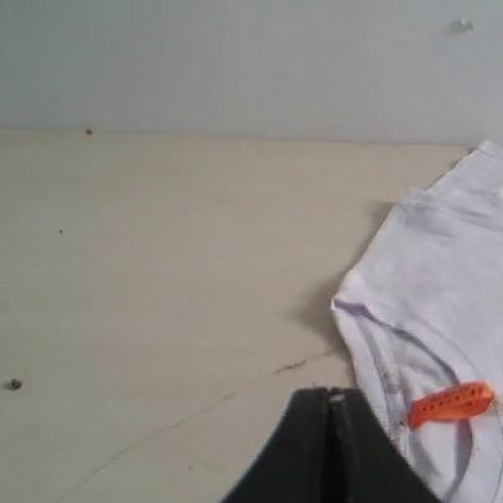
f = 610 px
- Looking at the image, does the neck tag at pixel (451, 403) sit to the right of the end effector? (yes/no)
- Yes.
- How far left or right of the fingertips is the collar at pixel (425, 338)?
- Right 6.5 cm.
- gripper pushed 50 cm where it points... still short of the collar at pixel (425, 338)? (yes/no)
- No.
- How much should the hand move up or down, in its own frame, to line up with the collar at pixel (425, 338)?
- Down 11.2 cm.
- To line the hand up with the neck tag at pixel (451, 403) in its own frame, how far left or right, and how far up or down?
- Right 6.8 cm, then down 11.6 cm.
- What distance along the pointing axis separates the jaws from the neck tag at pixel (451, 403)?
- 19.2 cm.
